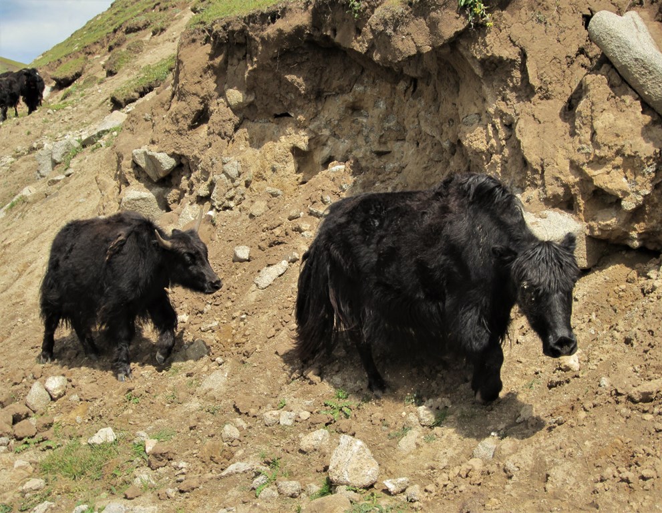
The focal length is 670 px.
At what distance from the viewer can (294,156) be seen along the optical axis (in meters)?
9.84

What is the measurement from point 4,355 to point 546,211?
7.25m

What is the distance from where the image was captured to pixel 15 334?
9680 mm

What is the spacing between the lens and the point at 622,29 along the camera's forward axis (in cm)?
611

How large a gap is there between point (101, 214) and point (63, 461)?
6254mm

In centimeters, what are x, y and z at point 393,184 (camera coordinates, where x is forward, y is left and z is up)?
(871, -82, 94)

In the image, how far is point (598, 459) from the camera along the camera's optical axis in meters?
4.49

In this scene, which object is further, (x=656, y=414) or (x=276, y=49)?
(x=276, y=49)

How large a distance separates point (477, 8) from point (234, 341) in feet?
14.5

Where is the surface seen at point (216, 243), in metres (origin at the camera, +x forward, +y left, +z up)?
(9.44, 1.61, 0.18)

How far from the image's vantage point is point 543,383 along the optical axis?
5.57m

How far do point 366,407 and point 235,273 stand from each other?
320 centimetres

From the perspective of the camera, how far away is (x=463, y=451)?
514 cm

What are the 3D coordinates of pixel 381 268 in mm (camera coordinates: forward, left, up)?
(6137, -466, -113)

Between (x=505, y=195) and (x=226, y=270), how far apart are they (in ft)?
14.3

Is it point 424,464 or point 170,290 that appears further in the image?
point 170,290

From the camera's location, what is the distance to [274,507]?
4.96m

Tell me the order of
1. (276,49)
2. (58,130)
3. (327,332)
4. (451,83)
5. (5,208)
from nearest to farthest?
(327,332), (451,83), (276,49), (5,208), (58,130)

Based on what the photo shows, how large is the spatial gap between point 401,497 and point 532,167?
140 inches

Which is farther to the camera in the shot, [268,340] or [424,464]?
[268,340]

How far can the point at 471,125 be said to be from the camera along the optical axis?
24.4 feet

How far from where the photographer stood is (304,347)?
6.77 metres

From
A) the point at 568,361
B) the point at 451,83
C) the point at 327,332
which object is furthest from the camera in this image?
the point at 451,83
